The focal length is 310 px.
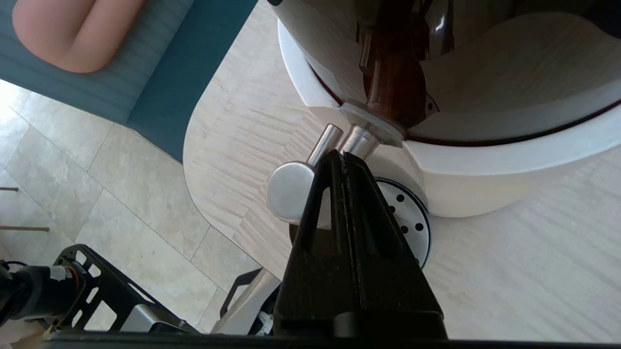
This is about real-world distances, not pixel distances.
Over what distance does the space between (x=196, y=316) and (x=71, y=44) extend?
3.433ft

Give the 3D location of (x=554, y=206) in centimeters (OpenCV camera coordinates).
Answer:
(23.8, 3.1, 30.5)

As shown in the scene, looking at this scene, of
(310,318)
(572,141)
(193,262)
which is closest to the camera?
(310,318)

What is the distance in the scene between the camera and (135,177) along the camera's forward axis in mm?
1586

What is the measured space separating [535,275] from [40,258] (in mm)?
2327

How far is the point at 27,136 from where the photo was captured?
2.084 meters

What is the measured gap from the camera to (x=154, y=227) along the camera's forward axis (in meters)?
1.469

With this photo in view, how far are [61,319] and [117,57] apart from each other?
0.765 meters

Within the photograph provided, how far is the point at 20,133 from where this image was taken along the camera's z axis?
2136 mm

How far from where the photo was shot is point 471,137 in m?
0.122

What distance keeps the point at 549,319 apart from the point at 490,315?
0.048m

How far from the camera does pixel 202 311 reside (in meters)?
1.271

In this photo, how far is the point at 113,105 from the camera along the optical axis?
1.015 metres

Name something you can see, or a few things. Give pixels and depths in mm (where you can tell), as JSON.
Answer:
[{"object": "cup", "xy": [295, 233]}, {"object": "tap", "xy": [290, 192], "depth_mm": 121}]

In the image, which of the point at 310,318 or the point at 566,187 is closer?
the point at 310,318

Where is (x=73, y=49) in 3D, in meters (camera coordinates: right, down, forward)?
(-0.633, -0.335, 0.818)

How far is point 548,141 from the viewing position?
113mm

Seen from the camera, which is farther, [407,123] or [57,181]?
[57,181]
